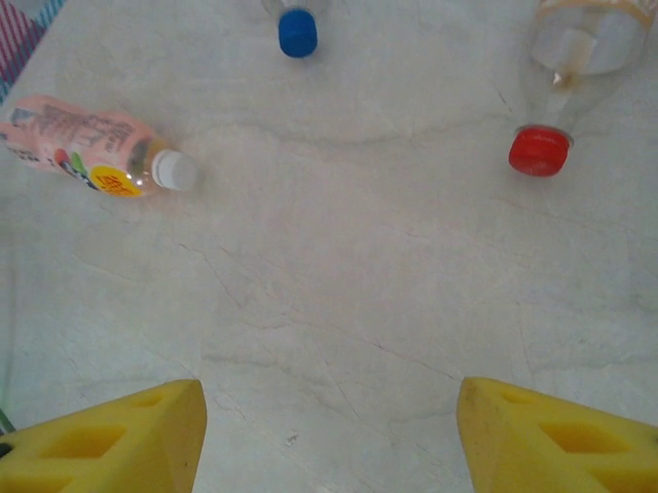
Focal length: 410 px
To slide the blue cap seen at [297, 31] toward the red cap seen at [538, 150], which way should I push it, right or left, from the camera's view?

Right.

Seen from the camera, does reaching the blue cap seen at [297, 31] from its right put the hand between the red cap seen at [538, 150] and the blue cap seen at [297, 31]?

Yes.

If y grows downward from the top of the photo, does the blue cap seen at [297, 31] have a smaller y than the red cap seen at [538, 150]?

Yes.

